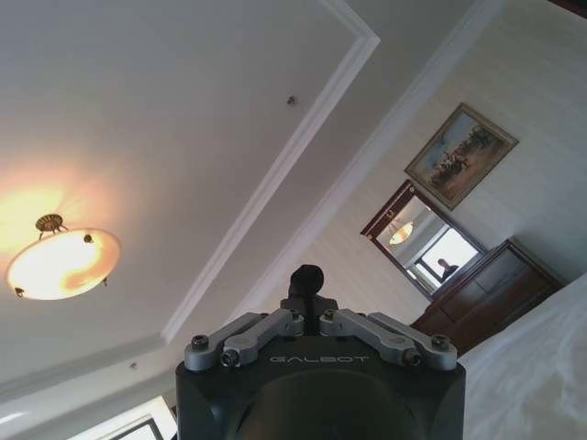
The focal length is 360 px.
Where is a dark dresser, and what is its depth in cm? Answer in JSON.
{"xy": [504, 284], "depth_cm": 271.2}
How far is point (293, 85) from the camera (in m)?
2.660
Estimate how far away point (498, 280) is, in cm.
273.6
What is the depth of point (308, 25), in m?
2.339
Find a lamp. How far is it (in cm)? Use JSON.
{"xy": [402, 234], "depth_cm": 360.1}
